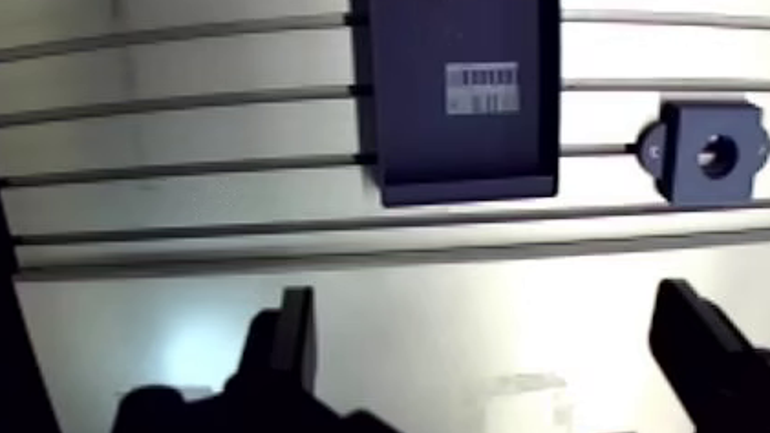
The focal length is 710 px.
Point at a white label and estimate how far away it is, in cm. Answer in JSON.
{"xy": [483, 86], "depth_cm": 47.4}
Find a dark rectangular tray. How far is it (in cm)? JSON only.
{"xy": [406, 126], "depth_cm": 48.4}
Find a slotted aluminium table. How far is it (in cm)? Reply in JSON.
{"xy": [178, 108], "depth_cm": 48.3}
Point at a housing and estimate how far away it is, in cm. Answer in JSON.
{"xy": [745, 172], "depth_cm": 48.2}
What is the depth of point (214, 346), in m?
0.545
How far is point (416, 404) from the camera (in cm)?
57.2
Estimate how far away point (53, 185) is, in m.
0.502
